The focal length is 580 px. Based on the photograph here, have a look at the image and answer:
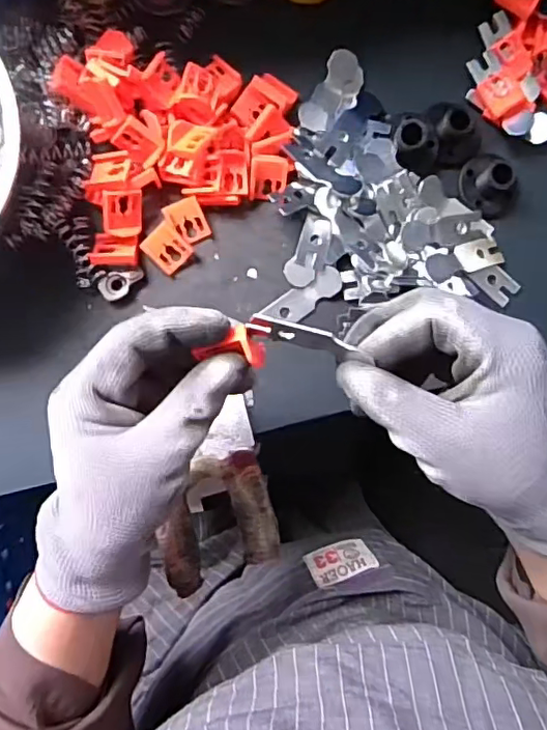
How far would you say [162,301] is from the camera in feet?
1.302

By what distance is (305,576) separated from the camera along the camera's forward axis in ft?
1.582

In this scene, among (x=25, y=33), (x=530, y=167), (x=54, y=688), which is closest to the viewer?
(x=54, y=688)

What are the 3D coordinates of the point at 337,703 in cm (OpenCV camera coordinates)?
(3.1, 16.5, 28.4)

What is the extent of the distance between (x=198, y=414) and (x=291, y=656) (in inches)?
6.19

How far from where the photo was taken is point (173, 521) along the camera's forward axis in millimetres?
361

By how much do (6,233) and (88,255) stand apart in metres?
0.053

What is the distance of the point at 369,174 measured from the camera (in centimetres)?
39.6

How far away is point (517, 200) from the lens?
0.442 m

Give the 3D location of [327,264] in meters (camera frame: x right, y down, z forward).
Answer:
(0.037, -0.068, 0.399)

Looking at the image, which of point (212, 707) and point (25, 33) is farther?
point (25, 33)

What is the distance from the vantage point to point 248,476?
1.205 ft

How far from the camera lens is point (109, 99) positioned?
361 millimetres

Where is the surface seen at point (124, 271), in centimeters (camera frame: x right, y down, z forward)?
(-10.0, -6.3, 39.1)

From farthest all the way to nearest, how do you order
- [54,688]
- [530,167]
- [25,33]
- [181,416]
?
[530,167], [25,33], [54,688], [181,416]

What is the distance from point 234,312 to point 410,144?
163 mm

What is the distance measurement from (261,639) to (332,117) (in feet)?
1.240

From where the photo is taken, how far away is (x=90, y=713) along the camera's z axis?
0.317 meters

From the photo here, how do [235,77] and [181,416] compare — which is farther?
[235,77]

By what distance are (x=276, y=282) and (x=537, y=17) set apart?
0.863 ft

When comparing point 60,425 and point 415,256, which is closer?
point 60,425

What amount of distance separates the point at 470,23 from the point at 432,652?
0.410 metres

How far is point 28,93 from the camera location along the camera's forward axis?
0.376 meters
